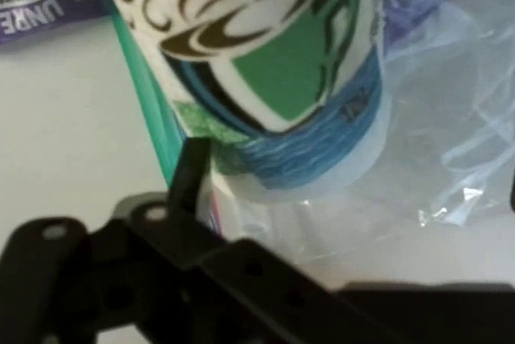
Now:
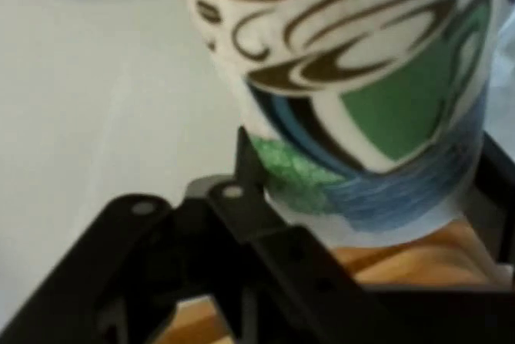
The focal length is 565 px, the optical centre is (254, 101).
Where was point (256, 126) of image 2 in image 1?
moved
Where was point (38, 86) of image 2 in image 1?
out of view
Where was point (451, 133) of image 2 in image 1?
moved
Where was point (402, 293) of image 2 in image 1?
on the gripper
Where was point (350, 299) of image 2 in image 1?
on the gripper
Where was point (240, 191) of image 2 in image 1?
on the gripper
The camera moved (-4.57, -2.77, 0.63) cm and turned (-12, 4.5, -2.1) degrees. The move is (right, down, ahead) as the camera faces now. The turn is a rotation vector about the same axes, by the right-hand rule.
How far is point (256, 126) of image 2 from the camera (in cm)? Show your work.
In image 1: it moved, so can't triangulate
Estimated depth ≈ 11.6 cm
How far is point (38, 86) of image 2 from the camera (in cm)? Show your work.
In image 1: out of view, so can't triangulate
Estimated depth ≈ 20.8 cm
